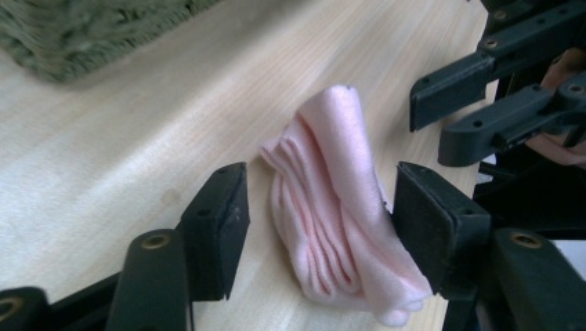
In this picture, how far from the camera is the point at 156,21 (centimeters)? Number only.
10.5
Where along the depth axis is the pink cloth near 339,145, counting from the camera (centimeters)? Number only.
8.8
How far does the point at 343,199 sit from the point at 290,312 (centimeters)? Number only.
5.0
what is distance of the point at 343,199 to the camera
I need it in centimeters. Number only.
10.4
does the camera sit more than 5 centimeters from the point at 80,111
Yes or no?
yes
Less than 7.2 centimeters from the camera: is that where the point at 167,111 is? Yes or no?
no
